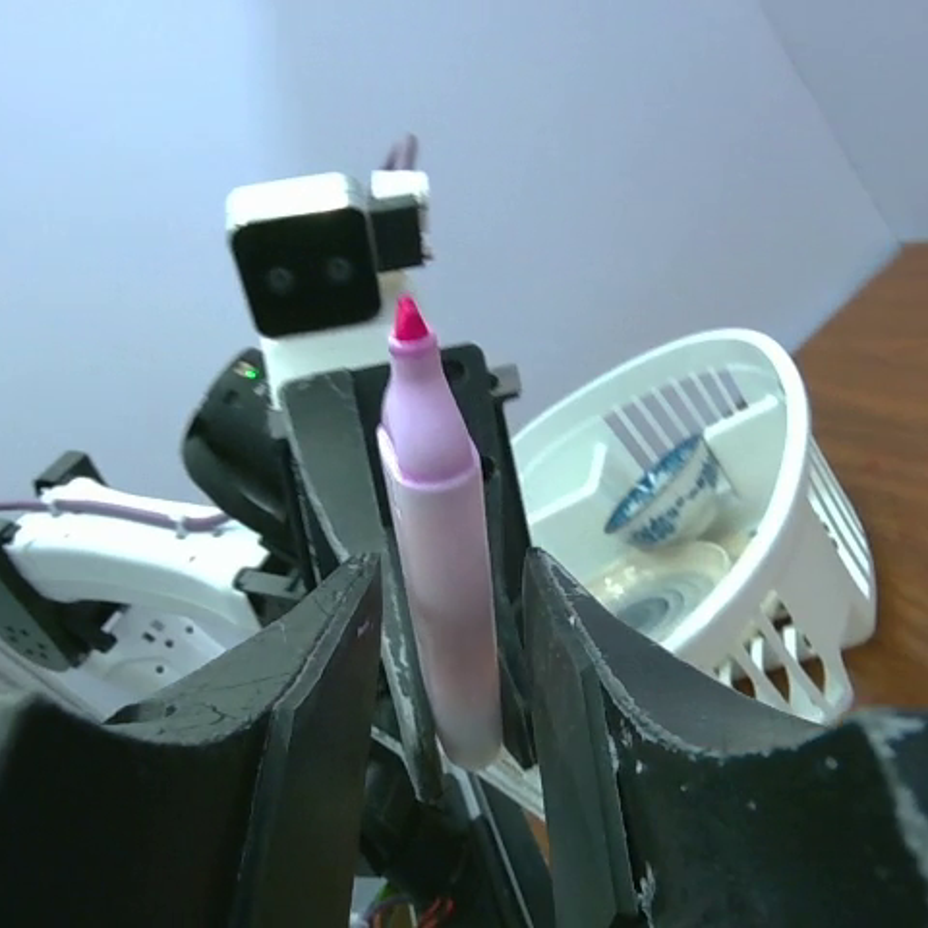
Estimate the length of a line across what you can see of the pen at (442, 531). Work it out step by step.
Actual size: about 1.5 cm
Endpoints: (397, 540), (486, 524)
Size in the image = sqrt((486 - 397)^2 + (540 - 524)^2) = 90 px
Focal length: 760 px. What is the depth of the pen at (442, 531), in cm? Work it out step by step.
Distance = focal length * actual size / size in the image = 760 * 1.5 / 90 = 12.7 cm
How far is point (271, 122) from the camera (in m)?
0.716
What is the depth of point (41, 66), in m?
0.663
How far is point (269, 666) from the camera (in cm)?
8.8
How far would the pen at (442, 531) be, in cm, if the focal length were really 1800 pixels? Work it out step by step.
Distance = focal length * actual size / size in the image = 1800 * 1.5 / 90 = 30.0 cm
